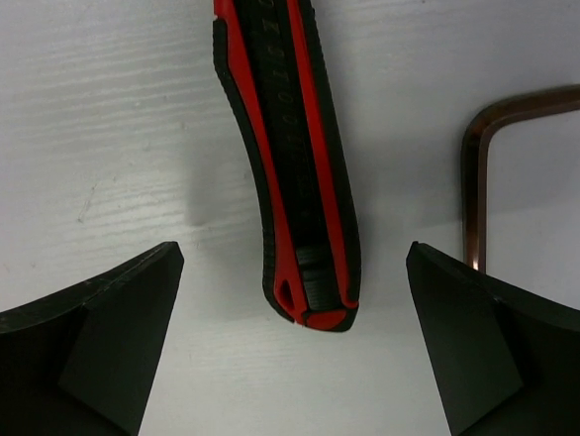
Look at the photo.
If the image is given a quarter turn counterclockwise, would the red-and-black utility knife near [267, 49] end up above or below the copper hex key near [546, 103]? below
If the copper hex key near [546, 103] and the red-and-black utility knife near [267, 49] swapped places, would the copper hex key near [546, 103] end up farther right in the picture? no
